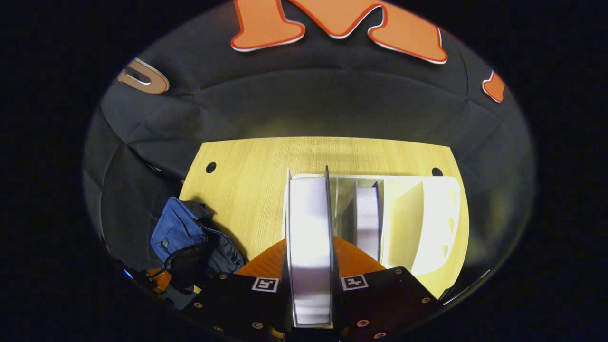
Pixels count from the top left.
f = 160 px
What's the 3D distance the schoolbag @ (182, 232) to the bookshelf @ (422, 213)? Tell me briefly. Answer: Close to 23.4 in.
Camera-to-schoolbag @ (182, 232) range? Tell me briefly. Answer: Estimated at 12.0 in.
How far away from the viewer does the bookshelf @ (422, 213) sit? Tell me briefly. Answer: It's about 8.5 in away.
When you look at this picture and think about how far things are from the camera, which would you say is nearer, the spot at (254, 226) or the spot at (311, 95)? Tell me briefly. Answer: The spot at (311, 95) is closest.
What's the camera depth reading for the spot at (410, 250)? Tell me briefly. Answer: Around 9.0 in.
